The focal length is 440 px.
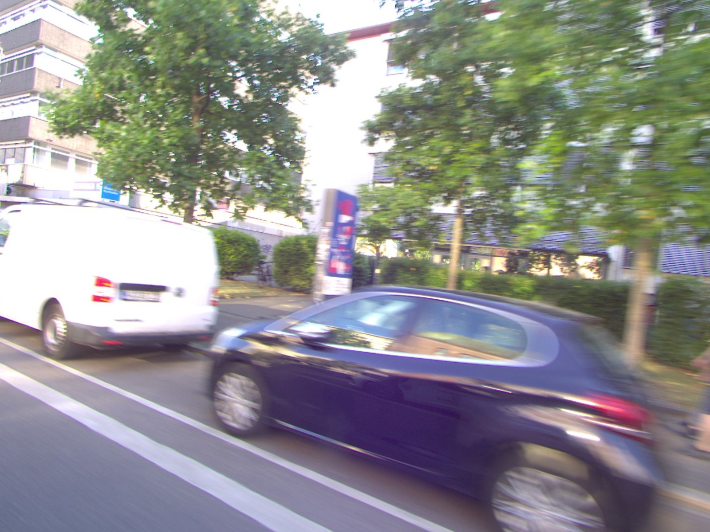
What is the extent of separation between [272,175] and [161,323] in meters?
8.22

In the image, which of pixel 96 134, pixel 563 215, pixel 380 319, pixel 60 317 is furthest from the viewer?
pixel 96 134

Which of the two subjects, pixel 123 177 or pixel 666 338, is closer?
pixel 666 338

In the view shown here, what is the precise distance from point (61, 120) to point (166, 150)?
361cm

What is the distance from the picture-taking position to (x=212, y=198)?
52.0ft

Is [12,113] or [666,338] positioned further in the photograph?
[12,113]

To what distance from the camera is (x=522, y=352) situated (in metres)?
2.57

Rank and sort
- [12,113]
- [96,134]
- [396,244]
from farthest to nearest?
1. [12,113]
2. [396,244]
3. [96,134]

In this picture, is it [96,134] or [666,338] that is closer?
[666,338]

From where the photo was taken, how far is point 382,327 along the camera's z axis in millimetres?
4827

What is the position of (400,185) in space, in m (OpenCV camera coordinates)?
(1.27, -2.15, 12.13)

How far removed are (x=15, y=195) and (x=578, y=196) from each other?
114 ft

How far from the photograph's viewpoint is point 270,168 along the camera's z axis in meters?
13.1

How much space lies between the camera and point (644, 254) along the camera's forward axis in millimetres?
7318

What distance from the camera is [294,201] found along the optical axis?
558 inches

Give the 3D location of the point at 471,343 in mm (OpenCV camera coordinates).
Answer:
(1047, 669, 3872)

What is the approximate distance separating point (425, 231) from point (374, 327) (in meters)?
8.82

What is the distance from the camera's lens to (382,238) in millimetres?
12544

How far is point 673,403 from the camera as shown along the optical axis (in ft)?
20.3

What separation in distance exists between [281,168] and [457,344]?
1243 centimetres

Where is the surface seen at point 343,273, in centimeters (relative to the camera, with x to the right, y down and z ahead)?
(-27, 18, 1035)

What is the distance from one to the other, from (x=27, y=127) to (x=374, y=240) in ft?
92.6

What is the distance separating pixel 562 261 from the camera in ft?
57.5
